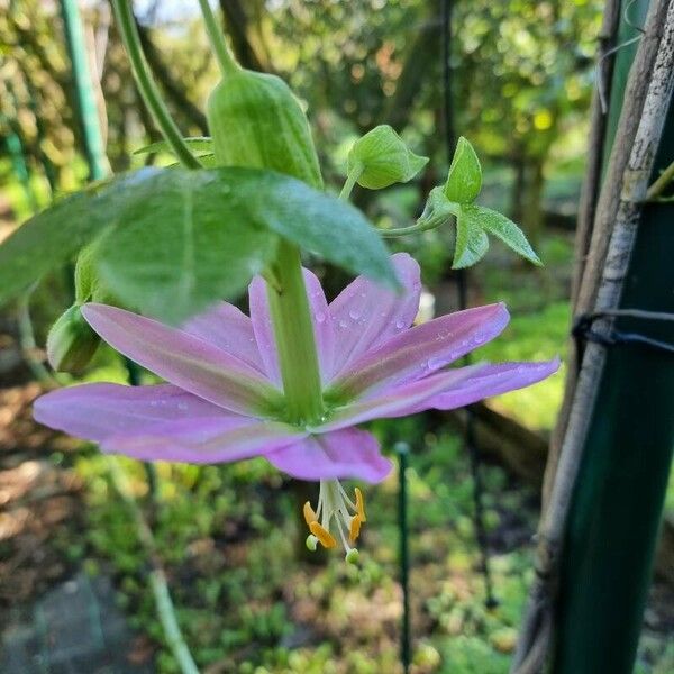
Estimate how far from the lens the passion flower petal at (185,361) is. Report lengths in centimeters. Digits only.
24.6

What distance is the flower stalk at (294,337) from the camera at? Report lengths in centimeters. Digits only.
23.9

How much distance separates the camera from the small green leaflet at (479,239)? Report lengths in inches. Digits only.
9.9

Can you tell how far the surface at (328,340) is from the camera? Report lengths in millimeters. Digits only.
267

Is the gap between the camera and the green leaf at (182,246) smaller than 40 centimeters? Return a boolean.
true

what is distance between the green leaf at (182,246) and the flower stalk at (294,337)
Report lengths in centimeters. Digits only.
5.8

